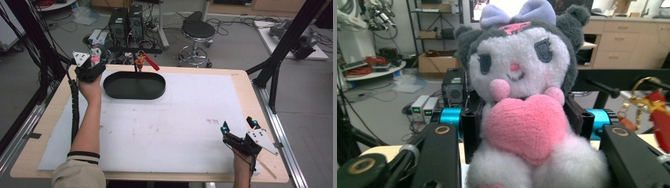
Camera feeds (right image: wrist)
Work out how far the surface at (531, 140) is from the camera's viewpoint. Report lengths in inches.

Maybe 2.4 inches.

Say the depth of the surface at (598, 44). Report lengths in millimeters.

2475 millimeters or so.

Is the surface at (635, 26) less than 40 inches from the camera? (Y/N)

N

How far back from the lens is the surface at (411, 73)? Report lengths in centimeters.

Depth: 247.4 centimeters.

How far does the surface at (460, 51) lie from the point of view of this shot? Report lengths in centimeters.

I'd estimate 10.1 centimeters.

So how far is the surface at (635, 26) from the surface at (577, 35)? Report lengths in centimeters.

It's about 307.3 centimeters.

